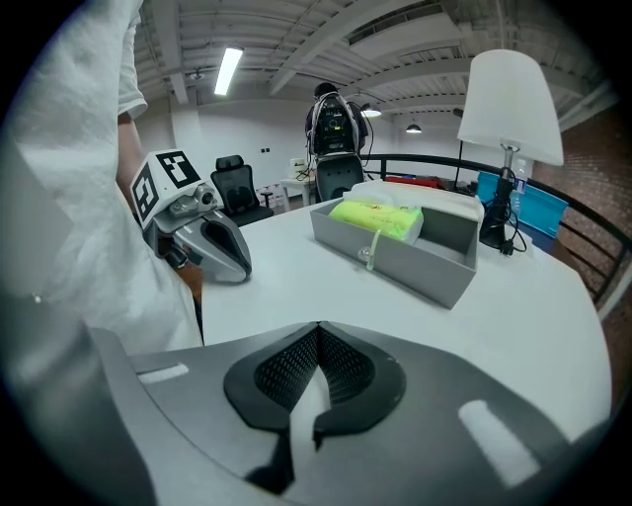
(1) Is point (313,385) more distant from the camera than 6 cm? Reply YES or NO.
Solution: YES.
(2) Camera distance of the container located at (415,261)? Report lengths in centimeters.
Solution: 14.1 cm.
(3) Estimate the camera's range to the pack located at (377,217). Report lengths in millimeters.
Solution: 194 mm.
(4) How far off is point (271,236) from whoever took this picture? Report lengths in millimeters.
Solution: 322 mm.
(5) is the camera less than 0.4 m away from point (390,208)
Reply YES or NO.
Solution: YES.
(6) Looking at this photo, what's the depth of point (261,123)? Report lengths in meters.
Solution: 2.961 m.
